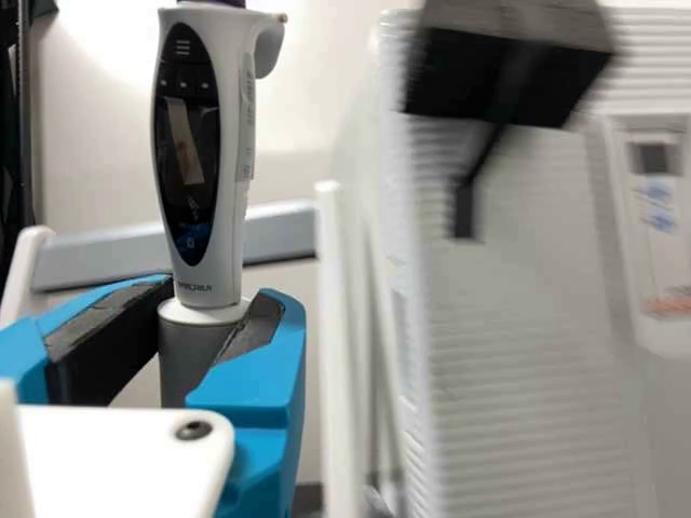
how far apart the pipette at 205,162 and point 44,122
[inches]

Looks like 51.1 in.

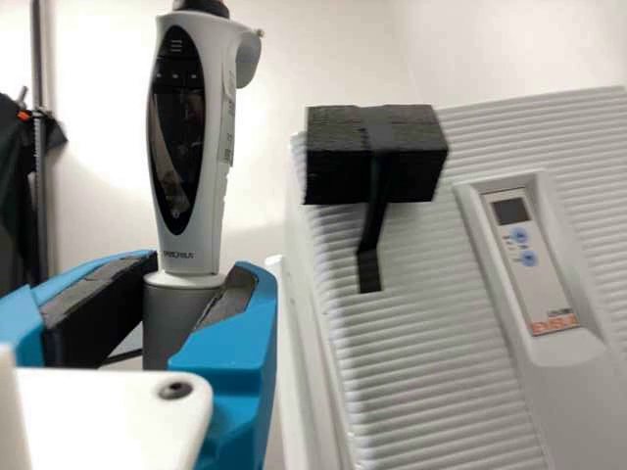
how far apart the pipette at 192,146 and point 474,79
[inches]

Looks like 32.0 in.

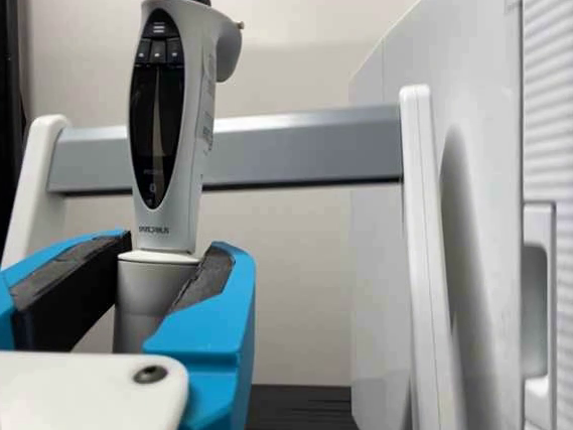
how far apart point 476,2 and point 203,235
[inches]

Looks like 32.6 in.

